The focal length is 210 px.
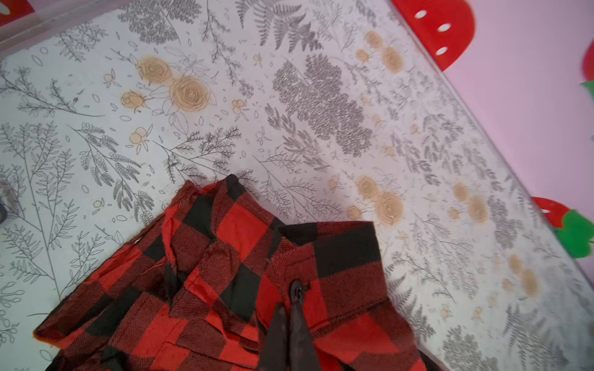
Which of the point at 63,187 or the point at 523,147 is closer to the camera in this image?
the point at 63,187

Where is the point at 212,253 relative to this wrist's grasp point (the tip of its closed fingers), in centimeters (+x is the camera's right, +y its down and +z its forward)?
(-7.4, 0.5, 10.9)

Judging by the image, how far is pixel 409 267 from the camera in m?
0.276

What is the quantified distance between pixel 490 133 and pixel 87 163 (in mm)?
574

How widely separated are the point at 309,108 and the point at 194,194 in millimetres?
171

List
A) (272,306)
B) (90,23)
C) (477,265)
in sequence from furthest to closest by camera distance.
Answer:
(477,265) → (90,23) → (272,306)

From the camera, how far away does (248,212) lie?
0.673 ft

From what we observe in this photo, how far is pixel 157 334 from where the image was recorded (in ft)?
0.568

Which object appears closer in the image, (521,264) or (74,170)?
(74,170)

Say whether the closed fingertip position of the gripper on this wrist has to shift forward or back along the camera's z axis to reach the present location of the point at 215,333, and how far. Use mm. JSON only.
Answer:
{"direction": "forward", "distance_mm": 98}

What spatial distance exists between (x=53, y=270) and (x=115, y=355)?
0.299ft

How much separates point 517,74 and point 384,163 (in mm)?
247

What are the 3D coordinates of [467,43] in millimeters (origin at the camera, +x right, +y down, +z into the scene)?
(282, -221, 328)

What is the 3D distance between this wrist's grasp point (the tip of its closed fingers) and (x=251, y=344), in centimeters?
13.6

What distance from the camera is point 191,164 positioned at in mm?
220

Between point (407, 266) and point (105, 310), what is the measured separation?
326 millimetres

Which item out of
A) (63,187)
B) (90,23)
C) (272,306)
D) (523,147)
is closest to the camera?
(272,306)

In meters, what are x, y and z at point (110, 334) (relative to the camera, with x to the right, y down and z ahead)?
(-0.153, 0.114, 0.177)

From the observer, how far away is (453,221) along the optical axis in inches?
12.20

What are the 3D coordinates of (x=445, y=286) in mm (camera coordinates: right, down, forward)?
(217, 123, 288)

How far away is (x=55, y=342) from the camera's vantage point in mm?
156

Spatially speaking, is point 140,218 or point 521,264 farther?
point 521,264

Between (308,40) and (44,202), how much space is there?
13.03 inches

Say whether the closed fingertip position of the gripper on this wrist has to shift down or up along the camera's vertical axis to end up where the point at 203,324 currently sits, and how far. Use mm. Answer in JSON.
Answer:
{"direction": "down", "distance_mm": 61}

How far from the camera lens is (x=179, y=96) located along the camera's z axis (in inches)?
8.89

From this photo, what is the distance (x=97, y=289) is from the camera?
18.1 centimetres

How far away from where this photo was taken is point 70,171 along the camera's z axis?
190 mm
